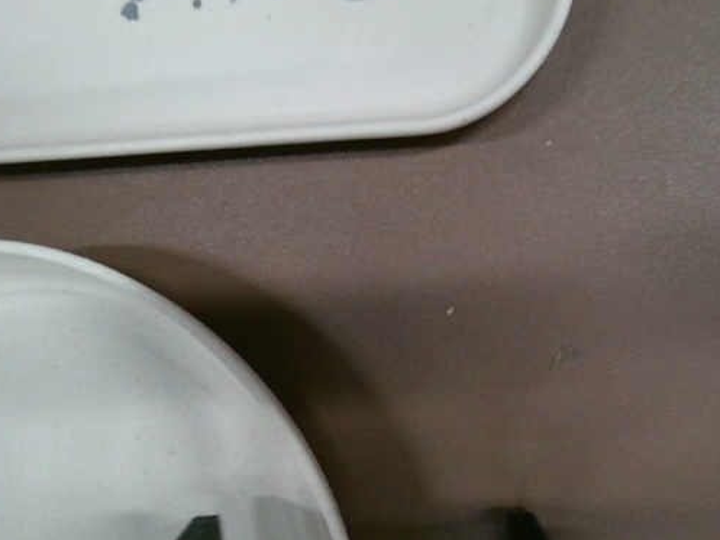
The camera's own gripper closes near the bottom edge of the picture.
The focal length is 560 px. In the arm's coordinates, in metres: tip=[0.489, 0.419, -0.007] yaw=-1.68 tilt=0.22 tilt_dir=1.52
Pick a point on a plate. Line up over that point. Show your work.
Plate: pixel (100, 422)
Spot straight below the gripper: (365, 530)
Gap right in the image ~ -0.078 m
Gap up in the image ~ 0.032 m
Image right, in the arm's axes = (cos(yaw), sin(yaw)) = (cos(-1.68), sin(-1.68)) = (-0.109, -0.994)
Image up, in the arm's axes = (-sin(yaw), cos(yaw)) = (0.994, -0.109)
Move = gap right * image right + gap up * image up = -0.078 * (-0.109, -0.994) + 0.032 * (0.994, -0.109) = (0.040, 0.074) m
New position = tip + move = (0.489, 0.419) + (0.040, 0.074) = (0.529, 0.493) m
Length of the move = sqrt(0.040**2 + 0.074**2) = 0.084 m
Already lined up (within 0.02 m)? 0.084 >= 0.02, so no
